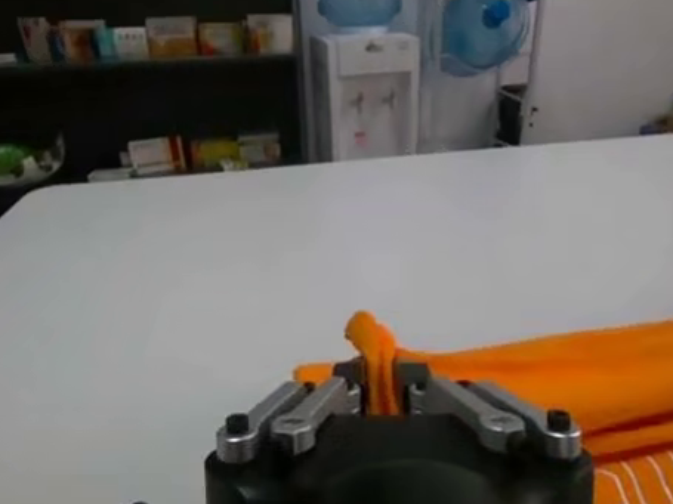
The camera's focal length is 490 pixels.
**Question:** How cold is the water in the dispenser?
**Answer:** The photo can't show the water's temperature, so I can't tell.

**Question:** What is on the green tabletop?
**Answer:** The tabletop is white; orange fabric is on it.

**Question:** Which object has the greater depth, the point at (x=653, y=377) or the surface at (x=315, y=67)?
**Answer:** The surface at (x=315, y=67)

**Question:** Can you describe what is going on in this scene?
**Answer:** A black and silver gripper is pinching a fold of orange fabric over a white tabletop. More of the fabric lies to the right, including a part with pale stripes. Behind the table are a white water dispenser, a large blue water bottle and dark shelves holding small boxes.

